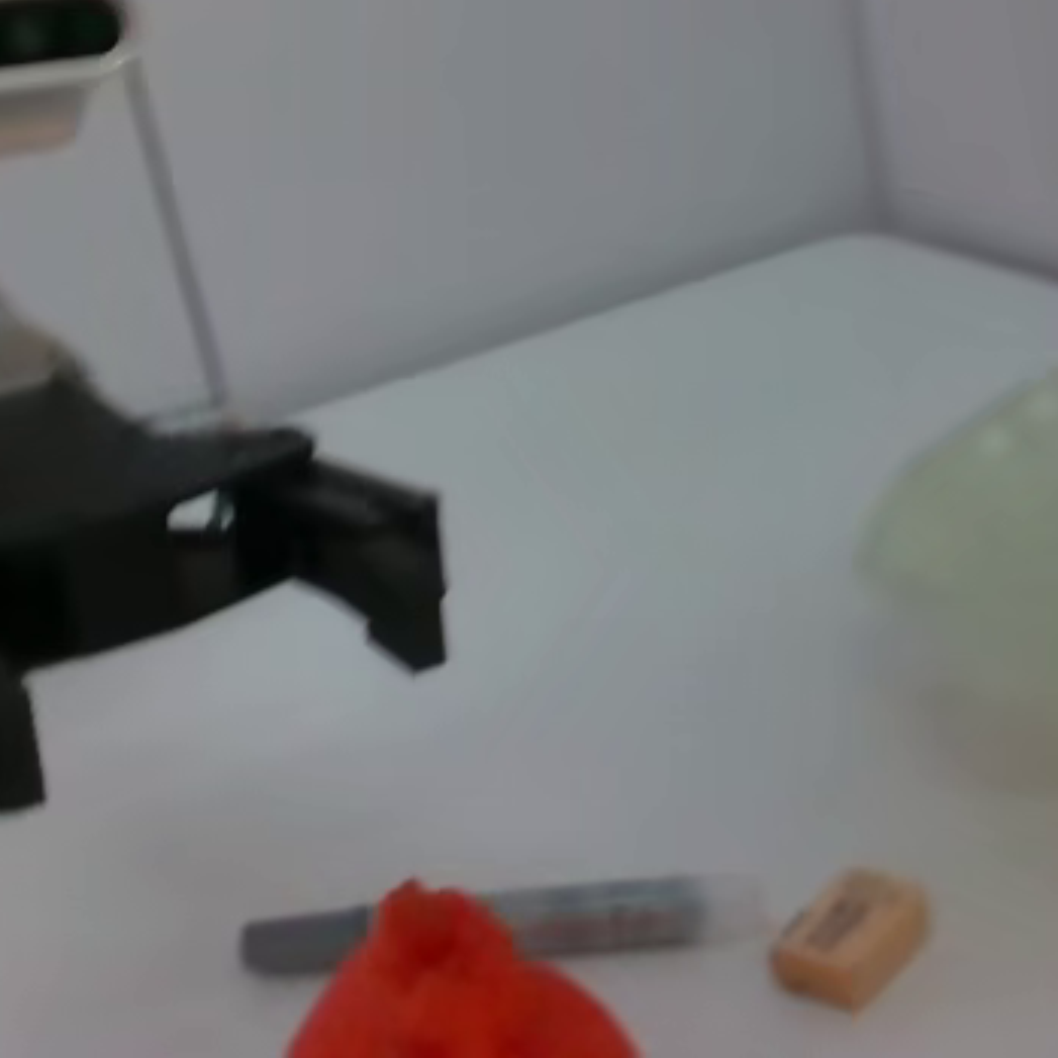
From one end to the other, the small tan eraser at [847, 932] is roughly 0.036 metres.
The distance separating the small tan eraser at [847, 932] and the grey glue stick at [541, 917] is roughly 0.074 metres.
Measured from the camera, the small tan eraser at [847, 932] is 0.405 metres away.
